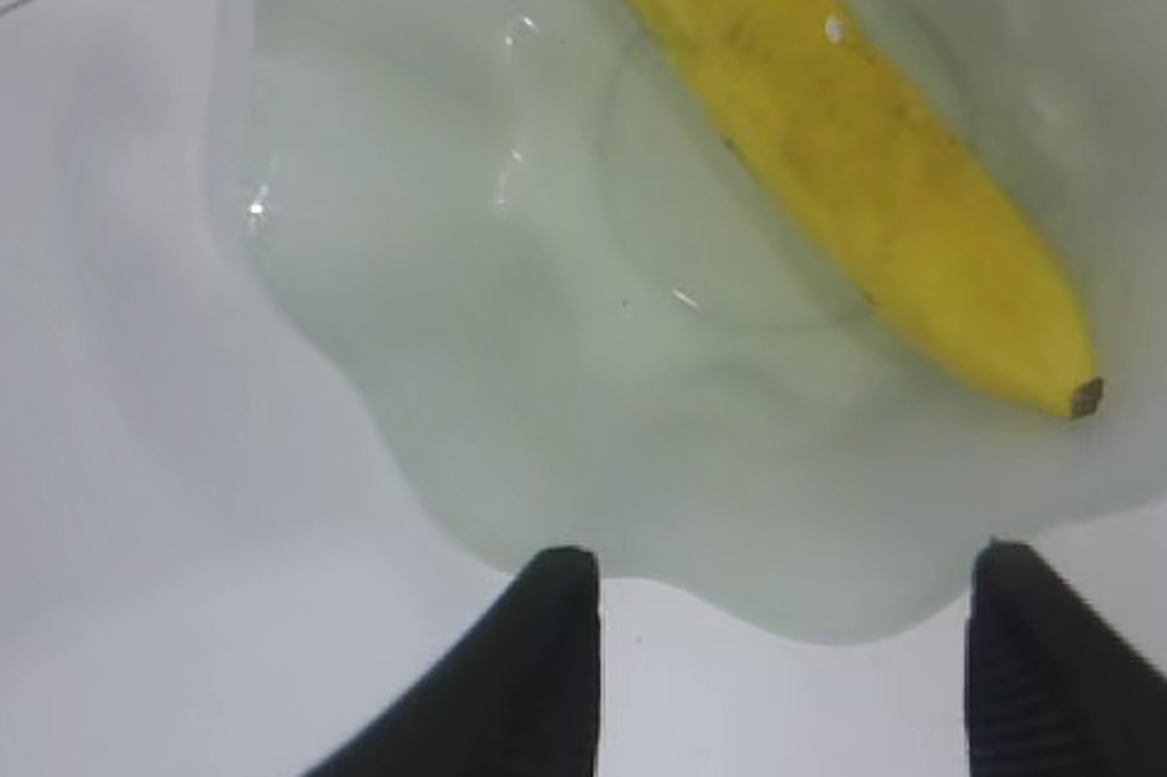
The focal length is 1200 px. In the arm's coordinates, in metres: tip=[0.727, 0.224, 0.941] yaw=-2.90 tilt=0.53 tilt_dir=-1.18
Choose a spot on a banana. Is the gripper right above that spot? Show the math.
Banana: at (838, 135)
Spot straight below the gripper: (830, 564)
Error right in the picture ≈ 0.003 m
Error up in the picture ≈ 0.090 m
Picture right, in the arm's axes = (cos(yaw), sin(yaw)) = (cos(-2.90), sin(-2.90)) = (-0.971, -0.239)
Picture up, in the arm's axes = (-sin(yaw), cos(yaw)) = (0.239, -0.971)
Move = error right · picture right + error up · picture up = 0.003 · (-0.971, -0.239) + 0.090 · (0.239, -0.971) = (0.019, -0.088) m
Target = tip + move = (0.727, 0.224) + (0.019, -0.088) = (0.746, 0.136) m
Distance to move = √(0.019² + (-0.088)²) = 0.090 m
Lined up (within 0.02 m)? 0.090 ≥ 0.02, so no
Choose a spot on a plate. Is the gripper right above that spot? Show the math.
Plate: at (594, 345)
Spot straight below the gripper: (830, 564)
Error right in the picture ≈ -0.057 m
Error up in the picture ≈ 0.050 m
Picture right, in the arm's axes = (cos(yaw), sin(yaw)) = (cos(-2.90), sin(-2.90)) = (-0.971, -0.239)
Picture up, in the arm's axes = (-sin(yaw), cos(yaw)) = (0.239, -0.971)
Move = error right · picture right + error up · picture up = -0.057 · (-0.971, -0.239) + 0.050 · (0.239, -0.971) = (0.067, -0.035) m
Target = tip + move = (0.727, 0.224) + (0.067, -0.035) = (0.794, 0.189) m
Distance to move = √(0.067² + (-0.035)²) = 0.076 m
Lined up (within 0.02 m)? 0.076 ≥ 0.02, so no
